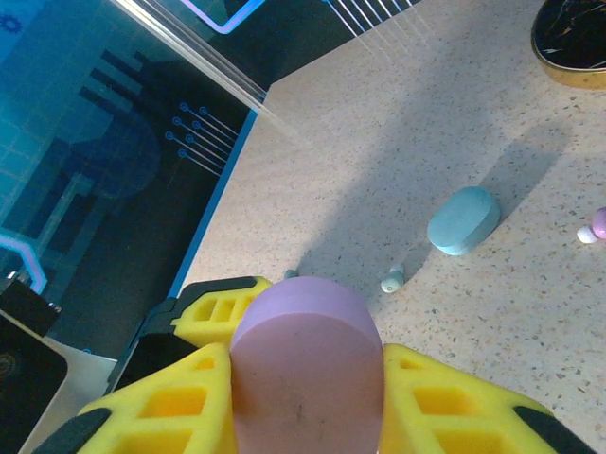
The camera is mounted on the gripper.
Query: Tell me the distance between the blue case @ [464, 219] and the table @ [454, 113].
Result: ~0.15 m
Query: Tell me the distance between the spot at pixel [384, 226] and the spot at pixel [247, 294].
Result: ~0.27 m
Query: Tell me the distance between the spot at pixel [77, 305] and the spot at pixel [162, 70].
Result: ~0.49 m
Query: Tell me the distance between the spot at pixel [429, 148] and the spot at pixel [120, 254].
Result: ~0.59 m
